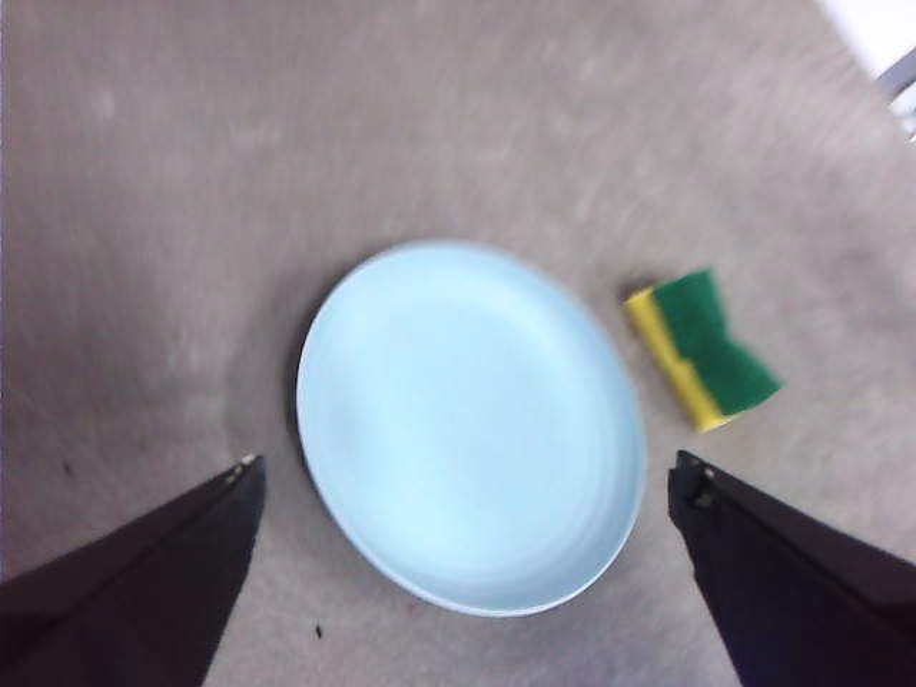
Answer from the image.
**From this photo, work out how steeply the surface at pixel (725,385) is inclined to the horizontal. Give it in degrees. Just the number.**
28

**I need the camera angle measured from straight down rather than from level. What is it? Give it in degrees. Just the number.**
37

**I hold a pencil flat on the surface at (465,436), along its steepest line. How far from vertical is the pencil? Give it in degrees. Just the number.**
90

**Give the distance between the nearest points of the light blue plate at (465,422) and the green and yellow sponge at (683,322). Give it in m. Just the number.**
0.053

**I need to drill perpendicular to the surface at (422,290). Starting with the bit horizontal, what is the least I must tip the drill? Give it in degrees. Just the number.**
69

